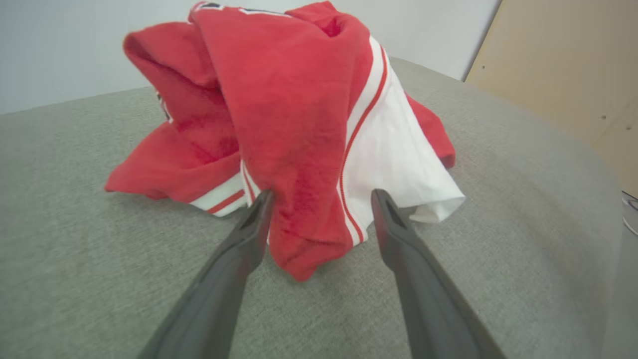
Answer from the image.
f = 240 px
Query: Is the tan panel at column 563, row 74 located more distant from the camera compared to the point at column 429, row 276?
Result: yep
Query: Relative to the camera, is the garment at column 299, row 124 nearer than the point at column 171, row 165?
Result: yep
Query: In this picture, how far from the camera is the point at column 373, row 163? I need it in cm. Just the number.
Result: 14.6
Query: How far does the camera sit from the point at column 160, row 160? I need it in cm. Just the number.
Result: 13.6
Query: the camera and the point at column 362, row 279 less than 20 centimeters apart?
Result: yep
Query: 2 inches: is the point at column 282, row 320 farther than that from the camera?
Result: yep
